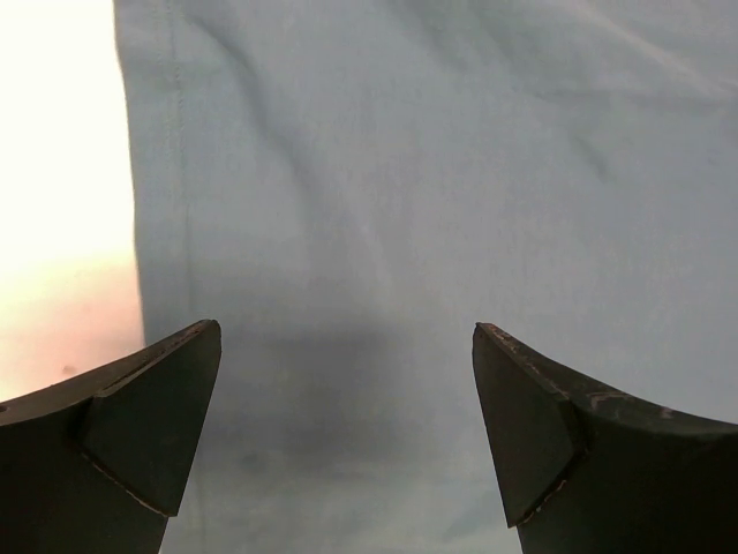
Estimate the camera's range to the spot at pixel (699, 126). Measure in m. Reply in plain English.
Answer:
Along the camera's viewing axis, the spot at pixel (699, 126) is 0.262 metres out.
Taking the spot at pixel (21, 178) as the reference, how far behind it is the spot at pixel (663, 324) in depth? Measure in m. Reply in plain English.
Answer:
The extra depth of the spot at pixel (663, 324) over the spot at pixel (21, 178) is 0.083 metres.
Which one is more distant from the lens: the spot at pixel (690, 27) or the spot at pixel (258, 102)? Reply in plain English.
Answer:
Given the spot at pixel (690, 27) and the spot at pixel (258, 102), the farther one from the lens is the spot at pixel (690, 27).
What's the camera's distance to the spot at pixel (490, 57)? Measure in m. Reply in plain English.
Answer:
Relative to the camera, the spot at pixel (490, 57) sits at a depth of 0.230 metres.
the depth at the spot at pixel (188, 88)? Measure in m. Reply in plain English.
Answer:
Along the camera's viewing axis, the spot at pixel (188, 88) is 0.202 metres out.
